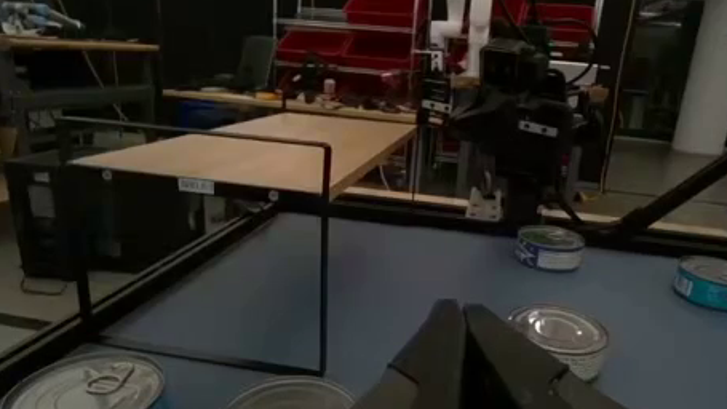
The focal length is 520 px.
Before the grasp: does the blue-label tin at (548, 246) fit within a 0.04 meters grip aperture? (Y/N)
N

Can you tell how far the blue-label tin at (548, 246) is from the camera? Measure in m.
0.636

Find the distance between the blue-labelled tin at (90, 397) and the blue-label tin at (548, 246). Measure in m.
0.491

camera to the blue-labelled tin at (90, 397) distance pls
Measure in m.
0.309

